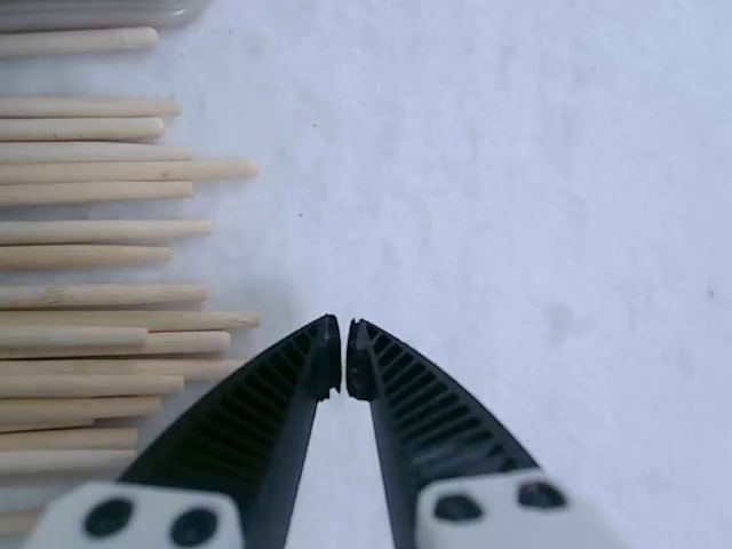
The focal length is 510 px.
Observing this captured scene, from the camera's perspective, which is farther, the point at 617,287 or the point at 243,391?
the point at 617,287

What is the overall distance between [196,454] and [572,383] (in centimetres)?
12.5

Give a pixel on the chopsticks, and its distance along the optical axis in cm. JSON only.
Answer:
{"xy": [104, 229], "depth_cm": 14.5}

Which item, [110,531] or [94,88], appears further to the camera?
[94,88]

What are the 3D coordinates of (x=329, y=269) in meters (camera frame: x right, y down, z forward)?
(-0.015, -0.002, 0.159)

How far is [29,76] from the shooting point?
0.475 feet

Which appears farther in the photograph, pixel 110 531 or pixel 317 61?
pixel 317 61

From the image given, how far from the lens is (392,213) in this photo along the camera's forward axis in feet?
0.550

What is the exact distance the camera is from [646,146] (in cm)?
19.1

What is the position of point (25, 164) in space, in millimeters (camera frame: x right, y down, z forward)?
(-95, -30, 139)

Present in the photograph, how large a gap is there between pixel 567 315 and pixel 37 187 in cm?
16.2

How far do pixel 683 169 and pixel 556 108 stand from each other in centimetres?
5.5

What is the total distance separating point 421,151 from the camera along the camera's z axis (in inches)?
6.76

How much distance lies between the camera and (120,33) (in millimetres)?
153

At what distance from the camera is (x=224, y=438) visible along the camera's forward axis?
91 mm

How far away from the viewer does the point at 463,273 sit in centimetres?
16.7

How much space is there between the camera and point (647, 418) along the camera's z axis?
0.174 metres

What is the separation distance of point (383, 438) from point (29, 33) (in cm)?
15.1
